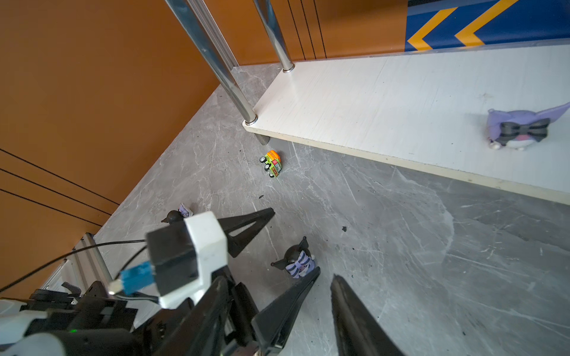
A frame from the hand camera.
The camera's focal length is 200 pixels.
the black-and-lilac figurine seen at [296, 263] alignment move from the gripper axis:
2.4 cm to the right, 11.6 cm down
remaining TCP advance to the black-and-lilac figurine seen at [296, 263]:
10.9 cm
